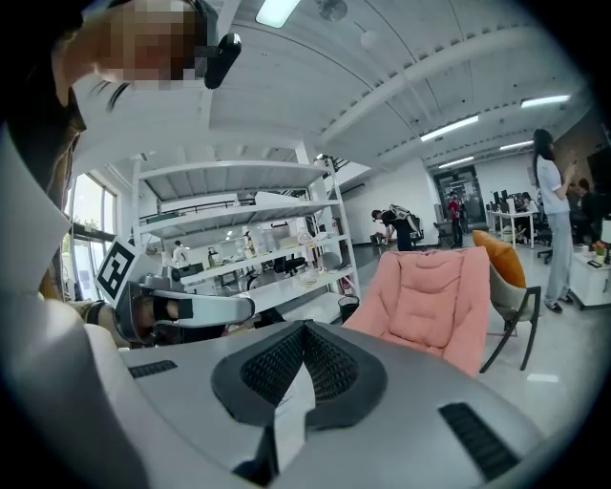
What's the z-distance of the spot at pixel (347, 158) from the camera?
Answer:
2.82 m.
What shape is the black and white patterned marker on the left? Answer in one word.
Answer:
Square
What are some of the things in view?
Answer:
There are metal shelves, a pink padded chair, an orange cushion, desks and several people.
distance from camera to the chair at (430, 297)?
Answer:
0.63 m.
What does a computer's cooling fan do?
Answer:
It moves air through the computer to carry heat away from its parts.
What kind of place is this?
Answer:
It's a large indoor workspace, like an open office or lab, with white walls and a high ceiling.
